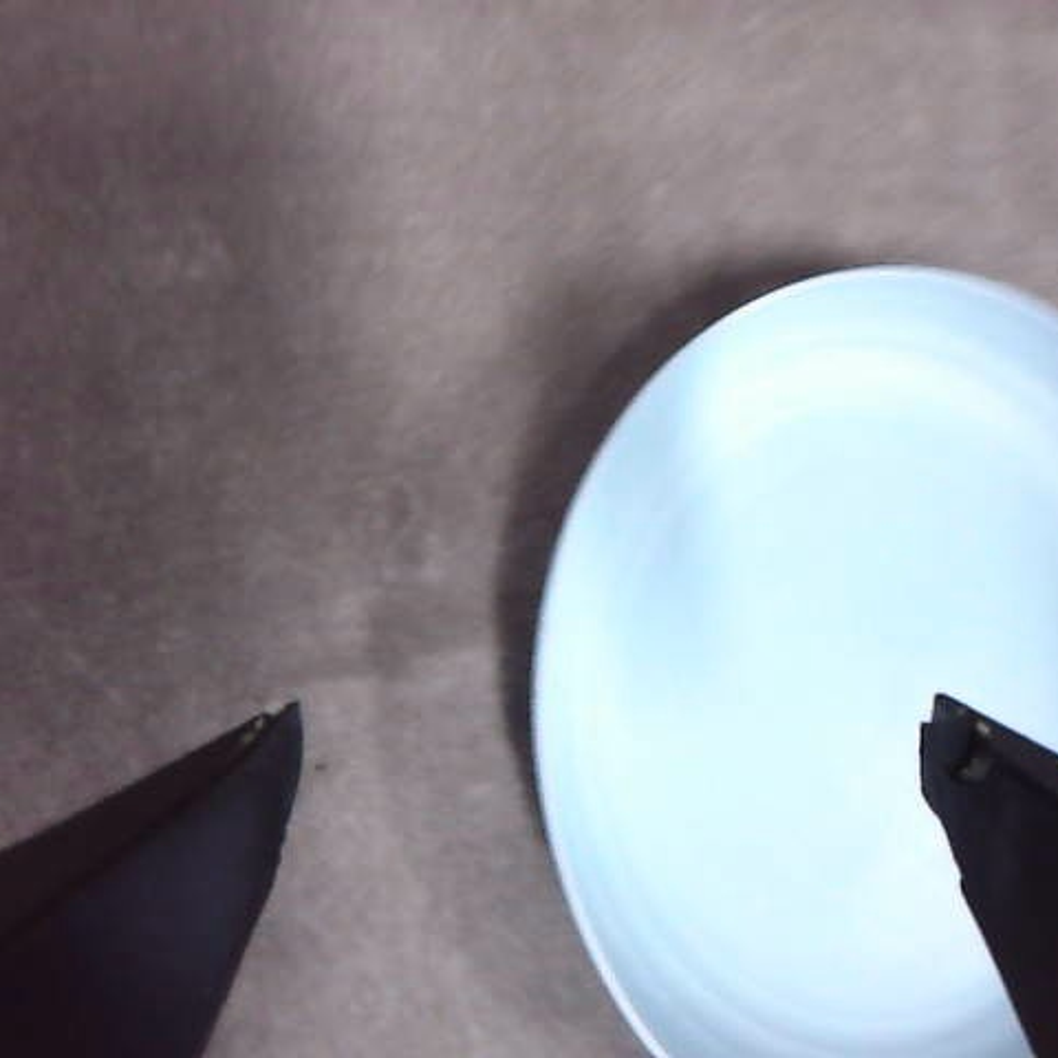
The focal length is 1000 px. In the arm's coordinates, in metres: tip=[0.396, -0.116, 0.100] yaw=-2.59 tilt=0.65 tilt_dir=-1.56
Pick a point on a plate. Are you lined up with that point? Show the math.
Plate: at (898, 486)
Going straight down, the gripper lands at: (460, 731)
Gap right in the image ≈ 0.113 m
Gap up in the image ≈ 0.062 m
Image right, in the arm's axes = (cos(yaw), sin(yaw)) = (cos(-2.59), sin(-2.59)) = (-0.852, -0.524)
Image up, in the arm's axes = (-sin(yaw), cos(yaw)) = (0.524, -0.852)
Move = gap right * image right + gap up * image up = 0.113 * (-0.852, -0.524) + 0.062 * (0.524, -0.852) = (-0.064, -0.112) m
Target = tip + move = (0.396, -0.116) + (-0.064, -0.112) = (0.332, -0.228) m
Length of the move = sqrt((-0.064)^2 + (-0.112)^2) = 0.129 m
Lined up (within 0.02 m)? 0.129 >= 0.02, so no
